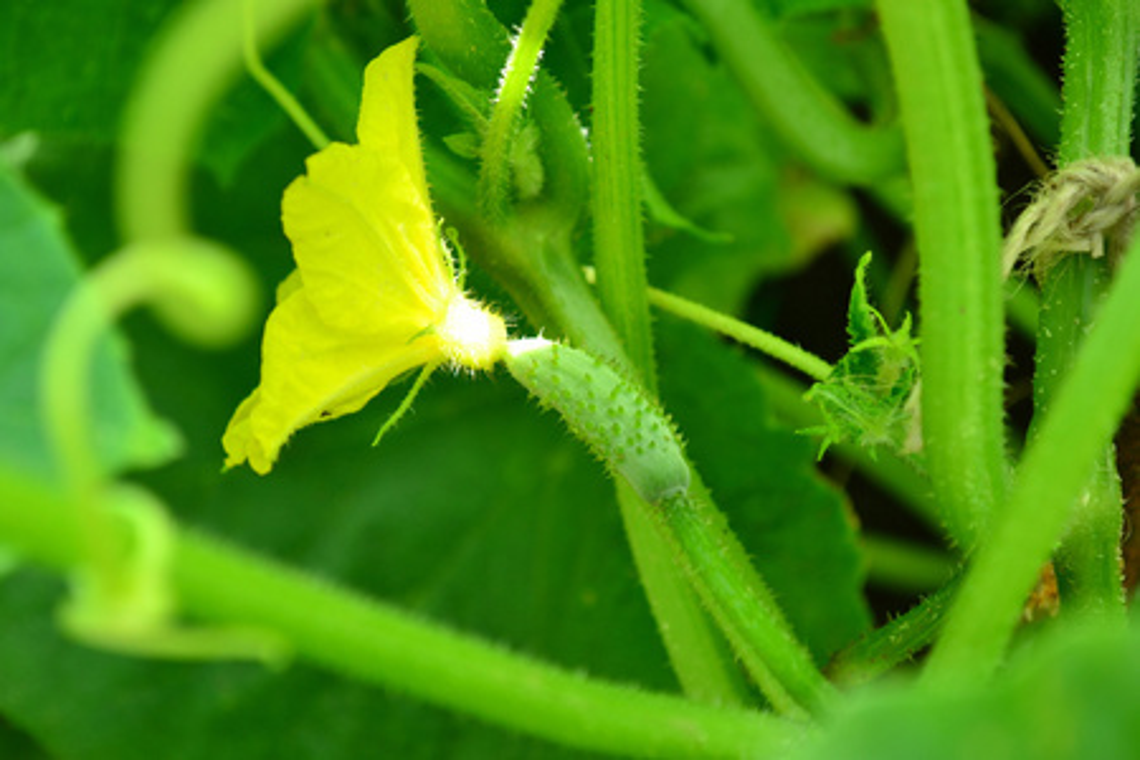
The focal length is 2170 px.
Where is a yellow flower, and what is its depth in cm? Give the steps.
Location: (361, 277)
Endpoints: (264, 469), (411, 39)
Size in pixels = √((411 - 264)² + (469 - 39)²) = 454 px
Actual size ≈ 5.1 cm
Depth = focal length × actual size / size in pixels = 2170 × 5.1 / 454 = 24.4 cm
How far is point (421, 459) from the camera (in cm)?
35.8
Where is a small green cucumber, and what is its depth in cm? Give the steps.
Location: (604, 414)
Endpoints: (513, 340), (687, 490)
Size in pixels = √((687 - 513)² + (490 - 340)²) = 230 px
Actual size ≈ 2.5 cm
Depth = focal length × actual size / size in pixels = 2170 × 2.5 / 230 = 23.6 cm
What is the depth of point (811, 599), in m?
0.331
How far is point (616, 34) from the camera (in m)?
0.251
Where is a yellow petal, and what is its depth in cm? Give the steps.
Location: (315, 378)
Endpoints: (224, 437), (431, 335)
Size in pixels = √((431 - 224)² + (437 - 335)²) = 231 px
Actual size ≈ 2.6 cm
Depth = focal length × actual size / size in pixels = 2170 × 2.6 / 231 = 24.4 cm
